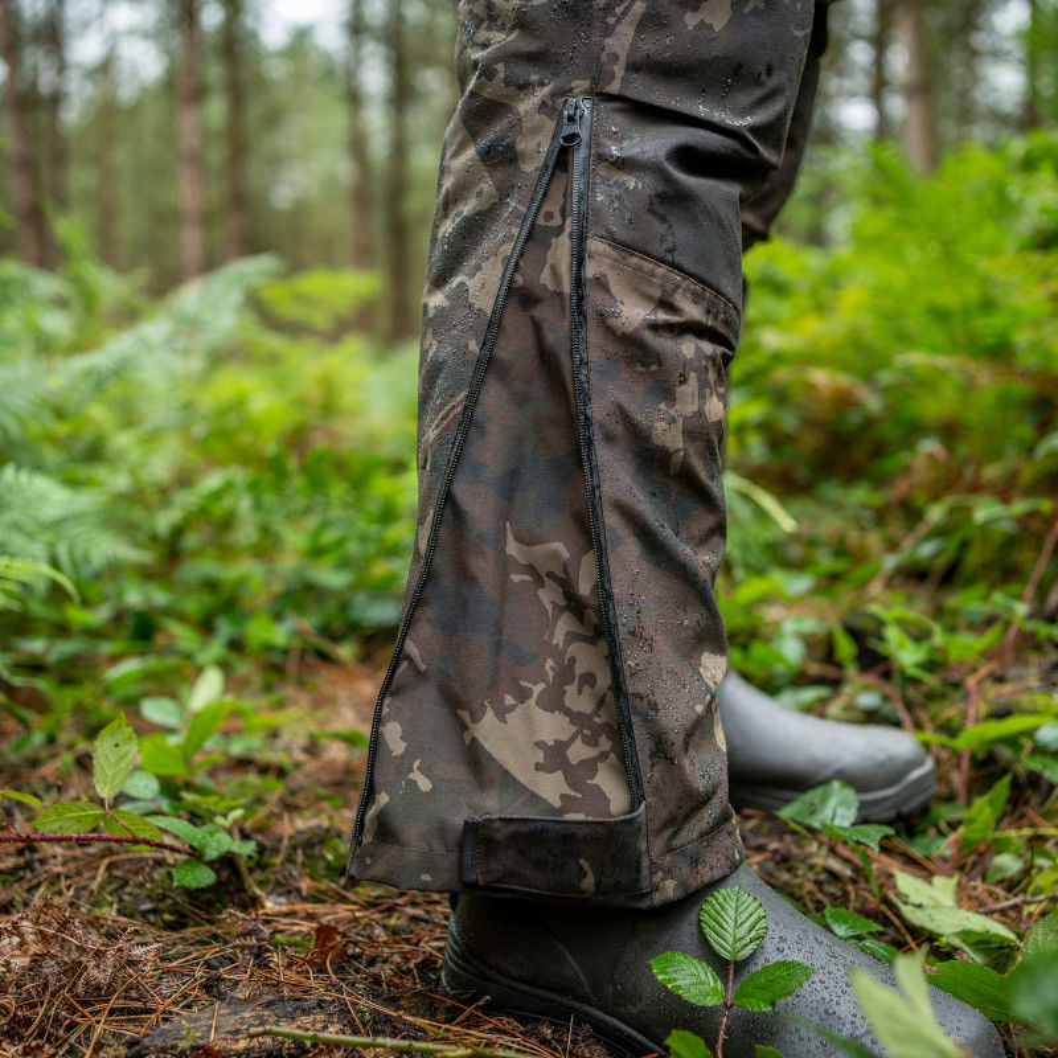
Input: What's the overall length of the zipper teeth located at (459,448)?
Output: 38.4 cm.
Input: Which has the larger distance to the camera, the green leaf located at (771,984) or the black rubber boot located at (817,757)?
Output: The black rubber boot.
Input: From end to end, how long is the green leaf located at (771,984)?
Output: 3.8 cm.
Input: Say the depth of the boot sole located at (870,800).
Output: 71.7 cm.
